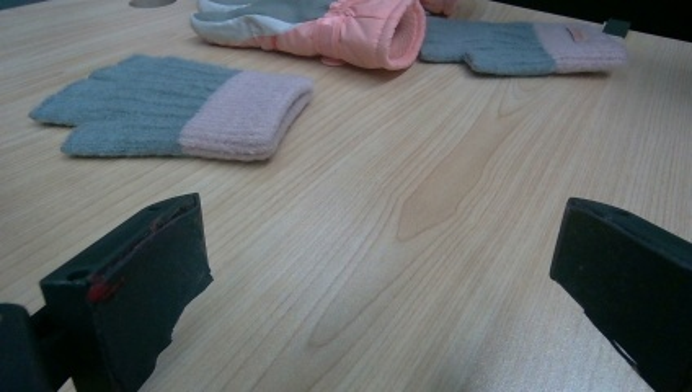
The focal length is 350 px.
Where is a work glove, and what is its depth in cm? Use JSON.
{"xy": [364, 33], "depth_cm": 23.9}
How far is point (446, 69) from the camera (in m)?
0.279
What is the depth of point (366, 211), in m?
0.168
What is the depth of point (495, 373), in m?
0.116
